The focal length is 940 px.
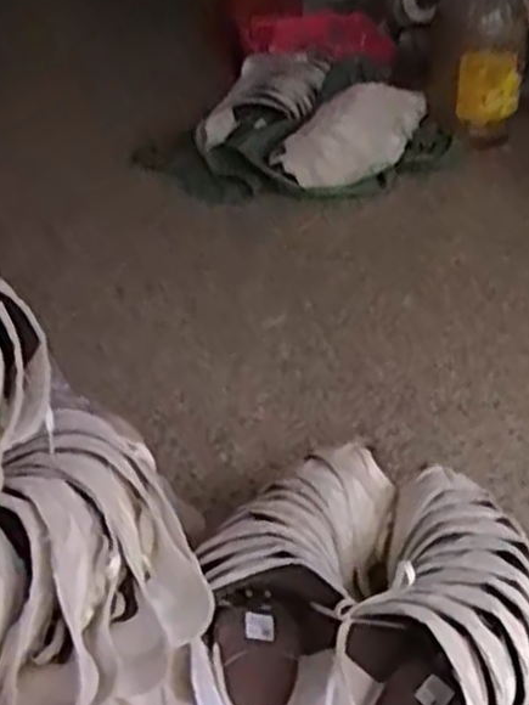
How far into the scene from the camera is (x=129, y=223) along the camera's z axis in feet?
4.40

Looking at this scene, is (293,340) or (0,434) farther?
(293,340)

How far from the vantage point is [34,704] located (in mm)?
632

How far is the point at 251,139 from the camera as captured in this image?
5.523 feet

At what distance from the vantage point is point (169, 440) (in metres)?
1.20

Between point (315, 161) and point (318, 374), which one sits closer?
point (318, 374)

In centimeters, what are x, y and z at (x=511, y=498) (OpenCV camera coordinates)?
(29.5, 17.5, 109.3)

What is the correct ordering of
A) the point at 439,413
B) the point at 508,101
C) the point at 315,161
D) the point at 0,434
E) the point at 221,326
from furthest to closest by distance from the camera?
the point at 508,101 → the point at 315,161 → the point at 221,326 → the point at 439,413 → the point at 0,434

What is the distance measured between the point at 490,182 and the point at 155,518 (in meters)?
1.22

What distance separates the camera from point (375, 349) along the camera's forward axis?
4.299 ft

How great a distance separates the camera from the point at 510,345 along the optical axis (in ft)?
4.40

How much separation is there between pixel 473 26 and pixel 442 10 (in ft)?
0.25

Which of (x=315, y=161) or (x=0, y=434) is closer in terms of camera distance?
(x=0, y=434)

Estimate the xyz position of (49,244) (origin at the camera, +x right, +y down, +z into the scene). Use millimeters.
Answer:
(-283, -141, 1295)

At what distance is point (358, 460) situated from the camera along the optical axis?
982 millimetres

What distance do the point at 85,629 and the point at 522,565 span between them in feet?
1.36

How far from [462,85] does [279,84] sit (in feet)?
1.18

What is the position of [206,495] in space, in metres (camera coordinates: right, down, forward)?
(-0.068, 0.169, 1.108)

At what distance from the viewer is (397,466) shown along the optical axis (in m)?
1.13

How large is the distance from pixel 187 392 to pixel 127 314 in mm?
134

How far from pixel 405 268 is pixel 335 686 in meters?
0.86

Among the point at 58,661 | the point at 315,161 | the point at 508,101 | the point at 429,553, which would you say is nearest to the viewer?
the point at 58,661

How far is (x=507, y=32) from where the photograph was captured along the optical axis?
5.911 ft
